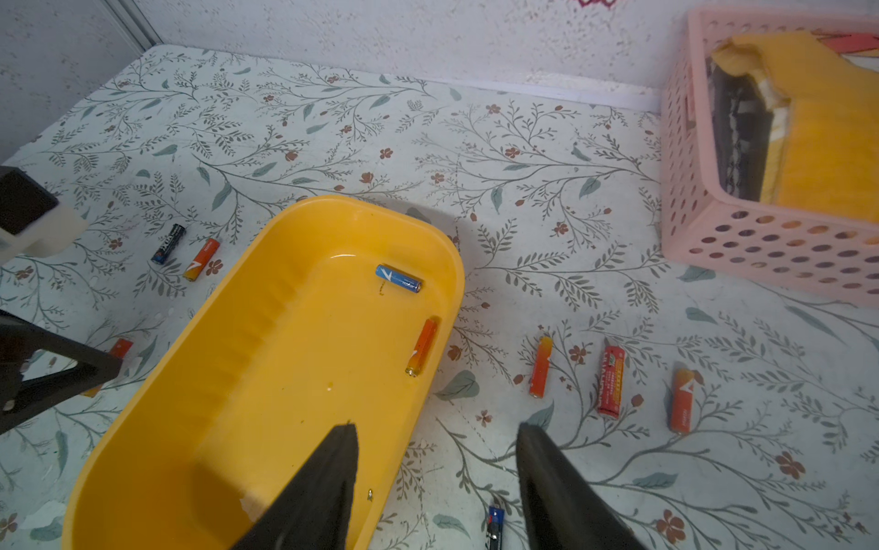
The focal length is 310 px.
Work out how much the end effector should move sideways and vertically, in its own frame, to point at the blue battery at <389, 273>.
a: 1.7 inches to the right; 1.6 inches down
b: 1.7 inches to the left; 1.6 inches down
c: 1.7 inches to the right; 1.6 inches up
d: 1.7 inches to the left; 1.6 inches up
b
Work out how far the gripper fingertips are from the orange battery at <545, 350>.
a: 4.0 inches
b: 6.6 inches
b
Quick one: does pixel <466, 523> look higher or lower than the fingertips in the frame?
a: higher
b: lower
b
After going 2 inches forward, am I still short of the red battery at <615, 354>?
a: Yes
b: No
a
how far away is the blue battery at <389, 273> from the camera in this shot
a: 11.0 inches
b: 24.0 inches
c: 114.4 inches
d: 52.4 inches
a
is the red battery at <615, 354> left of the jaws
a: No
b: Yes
a
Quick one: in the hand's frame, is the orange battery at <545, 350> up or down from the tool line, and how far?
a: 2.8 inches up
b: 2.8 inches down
b
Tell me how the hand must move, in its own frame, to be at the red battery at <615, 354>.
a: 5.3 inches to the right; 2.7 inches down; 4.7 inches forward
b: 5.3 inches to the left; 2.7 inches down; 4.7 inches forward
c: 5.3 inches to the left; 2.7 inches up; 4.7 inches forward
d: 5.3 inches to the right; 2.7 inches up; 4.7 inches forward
a
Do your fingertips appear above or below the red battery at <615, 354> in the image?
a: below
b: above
a
